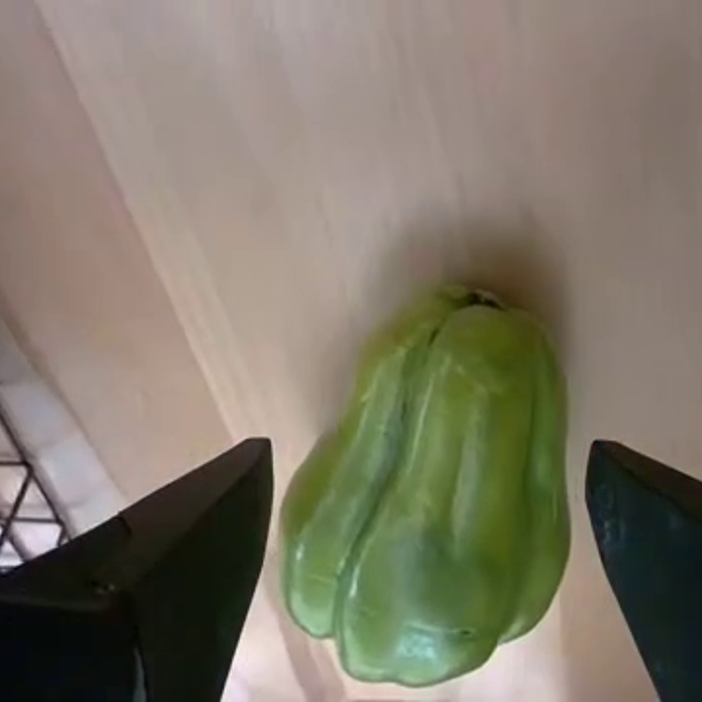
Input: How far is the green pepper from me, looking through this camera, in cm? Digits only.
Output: 13.1
